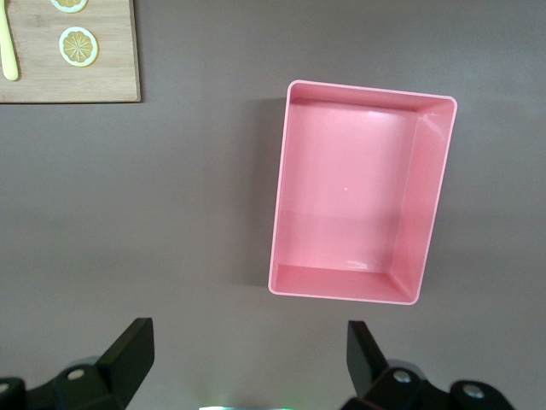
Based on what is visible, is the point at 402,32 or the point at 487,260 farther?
the point at 487,260

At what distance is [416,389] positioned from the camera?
9.8 centimetres

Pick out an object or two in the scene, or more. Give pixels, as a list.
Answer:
- bin [277, 214]

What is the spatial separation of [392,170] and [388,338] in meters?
0.330

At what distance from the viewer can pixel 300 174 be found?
22.79 inches

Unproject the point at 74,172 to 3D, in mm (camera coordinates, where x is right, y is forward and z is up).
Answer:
(-352, 575, 59)

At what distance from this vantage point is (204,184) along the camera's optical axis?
0.582 m

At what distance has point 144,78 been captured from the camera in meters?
0.544

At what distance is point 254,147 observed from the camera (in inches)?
22.39

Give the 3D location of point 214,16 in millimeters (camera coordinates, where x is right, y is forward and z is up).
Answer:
(-97, 524, 303)

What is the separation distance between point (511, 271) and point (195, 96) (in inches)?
25.84

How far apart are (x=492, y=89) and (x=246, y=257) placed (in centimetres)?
51.3

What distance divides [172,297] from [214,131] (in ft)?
1.053

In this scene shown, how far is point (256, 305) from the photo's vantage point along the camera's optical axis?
629mm

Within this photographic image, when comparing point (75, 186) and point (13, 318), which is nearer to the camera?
point (75, 186)

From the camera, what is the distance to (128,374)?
0.124 m

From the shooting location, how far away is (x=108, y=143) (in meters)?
0.565

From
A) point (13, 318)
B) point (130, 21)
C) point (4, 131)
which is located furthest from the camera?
point (13, 318)
